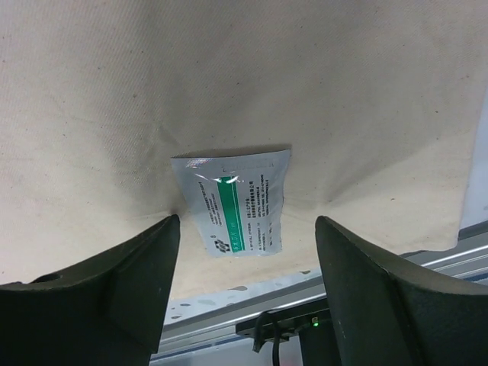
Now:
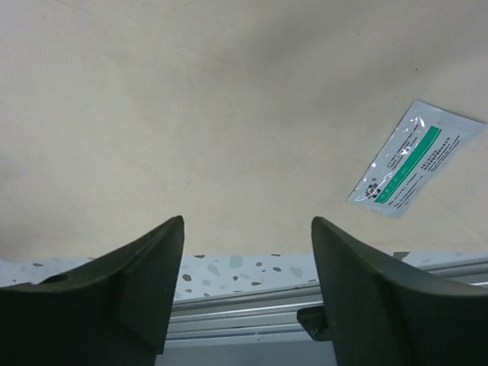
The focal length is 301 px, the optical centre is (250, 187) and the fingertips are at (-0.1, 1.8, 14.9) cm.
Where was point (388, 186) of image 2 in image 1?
[232, 240]
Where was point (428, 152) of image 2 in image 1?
[240, 203]
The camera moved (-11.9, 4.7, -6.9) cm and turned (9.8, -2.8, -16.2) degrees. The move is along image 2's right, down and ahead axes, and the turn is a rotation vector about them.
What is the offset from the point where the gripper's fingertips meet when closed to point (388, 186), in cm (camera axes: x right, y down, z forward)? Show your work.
Same point in image 1: (232, 240)
Lens distortion: small
With the camera's turn undone = (232, 240) rotated by (-9.8, 2.8, 16.2) degrees = (224, 289)
Parallax in x = 224 − 388 = -164 px
Pixels from centre = 224 − 250 = -26 px
Depth = (focal length × move right − pixels from centre × move ahead) / parallax = (301 × (-11.9) − (-26) × (-6.9)) / (-164) = (-3581.9 − 179.4) / (-164) = -3761.3 / (-164) = 22.9 cm
Right of the camera = (x − centre x) × depth / focal length = (388 − 250) × 22.9 / 301 = 10.5 cm
Down from the camera = (y − centre y) × depth / focal length = (186 − 187) × 22.9 / 301 = -0.1 cm
From the fingertips = (right, down, depth) − fingertips = (10.5, -0.1, 22.9) − (-0.1, 1.8, 14.9) = (10.6, -1.9, 8.0) cm
Between the fingers? no
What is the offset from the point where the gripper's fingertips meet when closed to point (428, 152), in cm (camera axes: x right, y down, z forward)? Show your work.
Same point in image 1: (240, 203)
Lens distortion: small
With the camera's turn undone = (240, 203) rotated by (-9.8, 2.8, 16.2) degrees = (243, 253)
Parallax in x = 243 − 428 = -185 px
Pixels from centre = 243 − 250 = -7 px
Depth = (focal length × move right − pixels from centre × move ahead) / parallax = (301 × (-11.9) − (-7) × (-6.9)) / (-185) = (-3581.9 − 48.3) / (-185) = -3630.2 / (-185) = 19.6 cm
Right of the camera = (x − centre x) × depth / focal length = (428 − 250) × 19.6 / 301 = 11.6 cm
Down from the camera = (y − centre y) × depth / focal length = (152 − 187) × 19.6 / 301 = -2.3 cm
From the fingertips = (right, down, depth) − fingertips = (11.6, -2.3, 19.6) − (-0.1, 1.8, 14.9) = (11.7, -4.1, 4.7) cm
Between the fingers? no
